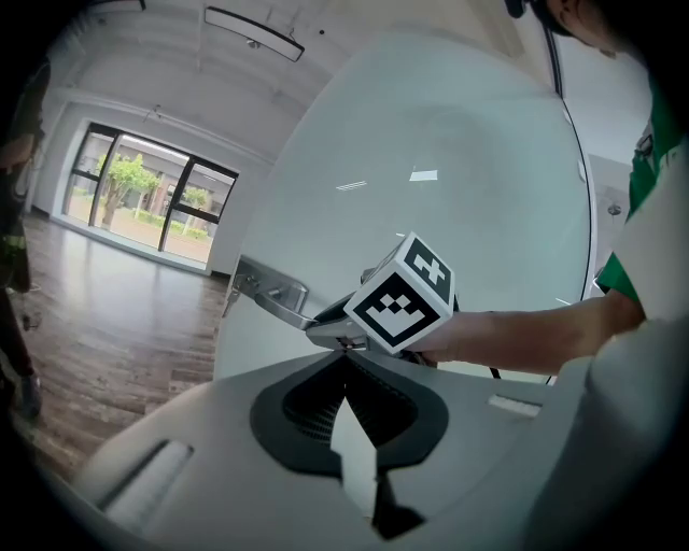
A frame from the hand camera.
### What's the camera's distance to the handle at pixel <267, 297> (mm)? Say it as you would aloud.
two hundred thirty-seven millimetres

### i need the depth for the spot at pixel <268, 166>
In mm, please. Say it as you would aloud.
two thousand one hundred seventy-eight millimetres

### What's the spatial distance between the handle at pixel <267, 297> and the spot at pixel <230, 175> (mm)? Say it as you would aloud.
two thousand eight hundred ninety-five millimetres

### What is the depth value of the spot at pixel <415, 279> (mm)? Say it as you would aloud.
one hundred seven millimetres

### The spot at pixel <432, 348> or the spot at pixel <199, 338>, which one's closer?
the spot at pixel <432, 348>

